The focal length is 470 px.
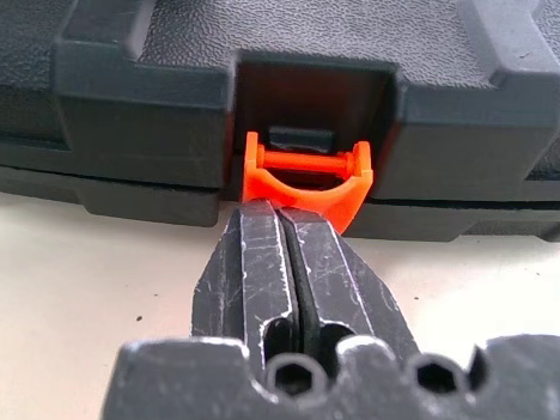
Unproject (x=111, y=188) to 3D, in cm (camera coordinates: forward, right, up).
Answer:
(12.1, -4.4, 0.6)

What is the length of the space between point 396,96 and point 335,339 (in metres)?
0.055

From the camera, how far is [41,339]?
4.87 inches

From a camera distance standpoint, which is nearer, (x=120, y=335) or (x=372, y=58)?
(x=372, y=58)

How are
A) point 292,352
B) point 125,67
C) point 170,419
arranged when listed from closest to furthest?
point 170,419 → point 292,352 → point 125,67

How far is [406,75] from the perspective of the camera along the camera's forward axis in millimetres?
98

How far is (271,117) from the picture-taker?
0.350ft

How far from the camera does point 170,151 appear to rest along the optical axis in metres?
0.105

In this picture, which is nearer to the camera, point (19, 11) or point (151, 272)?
point (19, 11)

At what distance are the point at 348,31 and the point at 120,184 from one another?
66 mm

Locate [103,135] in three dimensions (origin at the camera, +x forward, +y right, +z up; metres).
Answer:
(0.102, -0.039, 0.016)

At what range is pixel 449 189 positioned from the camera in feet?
0.382

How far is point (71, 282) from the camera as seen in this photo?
13.2 centimetres

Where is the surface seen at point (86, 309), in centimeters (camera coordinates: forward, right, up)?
(12.9, -5.4, -2.8)

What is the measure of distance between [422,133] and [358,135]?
0.61 inches

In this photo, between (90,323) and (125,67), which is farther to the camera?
(90,323)

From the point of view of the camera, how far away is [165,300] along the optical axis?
0.132 meters

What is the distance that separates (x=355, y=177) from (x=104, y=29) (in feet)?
0.200

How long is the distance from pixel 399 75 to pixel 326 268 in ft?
0.157

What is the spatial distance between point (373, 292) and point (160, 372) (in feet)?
0.113

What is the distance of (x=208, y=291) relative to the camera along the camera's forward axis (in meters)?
0.069

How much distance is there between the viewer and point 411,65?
3.94 inches

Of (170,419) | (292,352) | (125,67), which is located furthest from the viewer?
(125,67)
